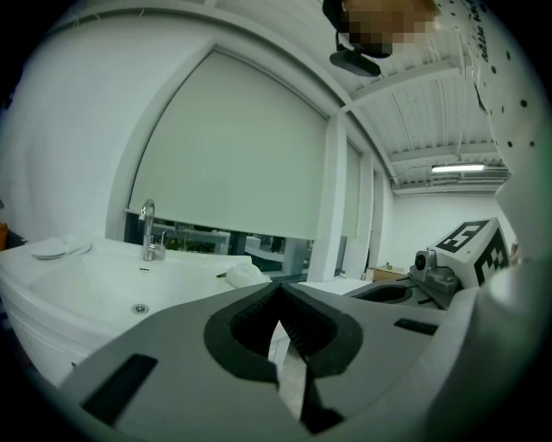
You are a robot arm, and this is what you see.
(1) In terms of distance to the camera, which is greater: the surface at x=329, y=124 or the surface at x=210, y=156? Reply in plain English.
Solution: Of the surface at x=329, y=124 and the surface at x=210, y=156, the one farther from the camera is the surface at x=329, y=124.
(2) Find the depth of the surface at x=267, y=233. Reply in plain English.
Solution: As far as I can tell, the surface at x=267, y=233 is 1.04 metres from the camera.
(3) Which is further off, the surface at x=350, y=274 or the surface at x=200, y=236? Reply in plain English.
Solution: Checking the surface at x=350, y=274 against the surface at x=200, y=236, the farther from the camera turns out to be the surface at x=350, y=274.
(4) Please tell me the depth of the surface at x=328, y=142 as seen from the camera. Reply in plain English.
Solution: Seen from the camera, the surface at x=328, y=142 lies at a depth of 1.44 metres.
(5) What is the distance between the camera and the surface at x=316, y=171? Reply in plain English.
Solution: Relative to the camera, the surface at x=316, y=171 sits at a depth of 1.34 metres.
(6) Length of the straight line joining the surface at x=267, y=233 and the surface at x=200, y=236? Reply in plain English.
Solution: Going straight from the surface at x=267, y=233 to the surface at x=200, y=236 covers 0.79 metres.
